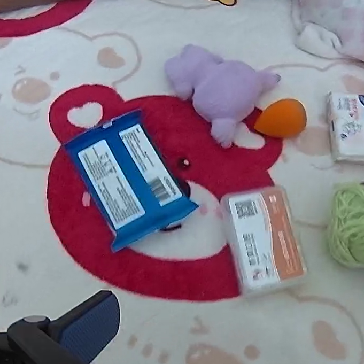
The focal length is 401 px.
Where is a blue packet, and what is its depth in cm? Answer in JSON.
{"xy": [130, 180], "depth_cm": 35.1}
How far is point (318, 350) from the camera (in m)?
0.325
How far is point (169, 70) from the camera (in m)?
0.398
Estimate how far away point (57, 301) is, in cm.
31.3
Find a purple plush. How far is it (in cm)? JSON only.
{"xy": [220, 89], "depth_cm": 38.5}
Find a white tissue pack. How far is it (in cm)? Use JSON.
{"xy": [350, 127], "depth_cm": 41.0}
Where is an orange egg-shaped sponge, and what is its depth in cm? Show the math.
Pixel: (282, 117)
Endpoints: (257, 118), (306, 118)
Size in pixels = 306 - 257 = 49 px
Physical size ≈ 5.1 cm
Depth = focal length · physical size / size in pixels = 401 · 5.1 / 49 = 41.7 cm
